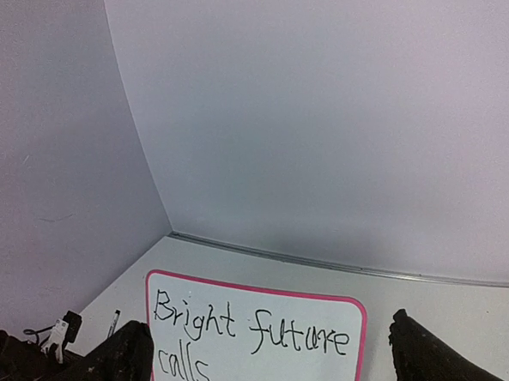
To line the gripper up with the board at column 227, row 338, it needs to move 5.8 cm to the left.
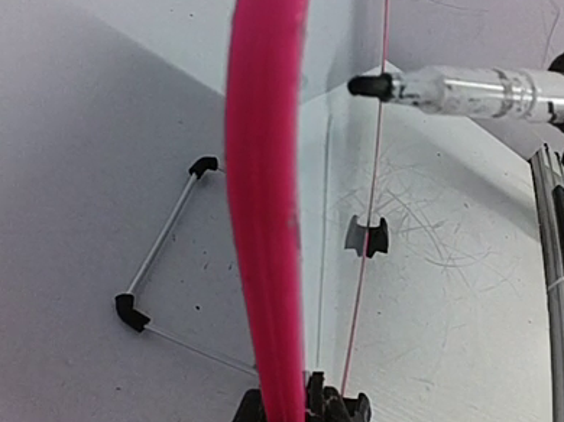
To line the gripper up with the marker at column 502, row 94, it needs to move 3.4 cm to the right.
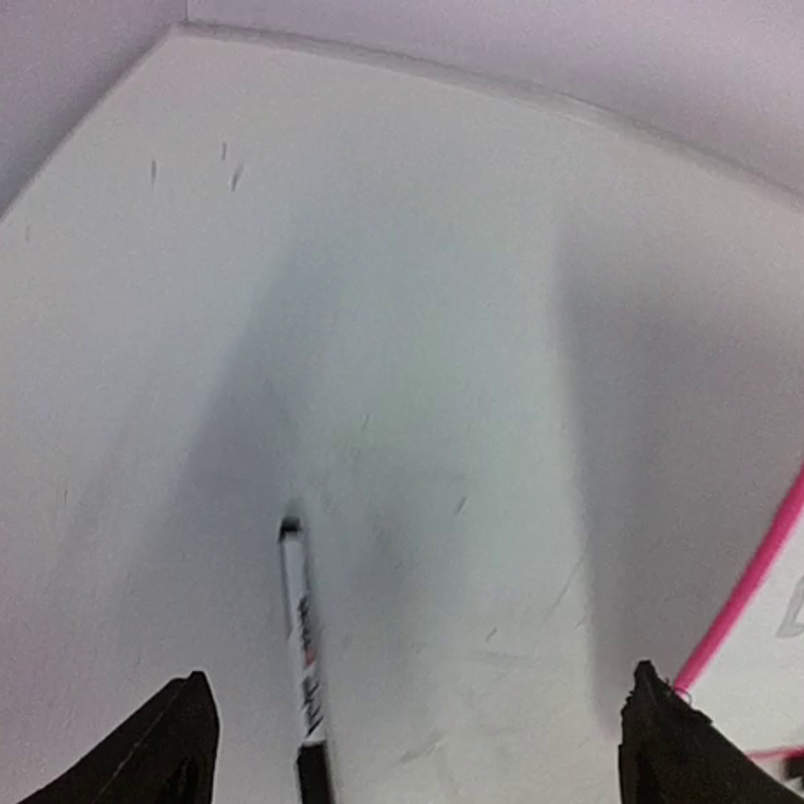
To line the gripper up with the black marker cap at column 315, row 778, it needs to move 4.9 cm to the left.
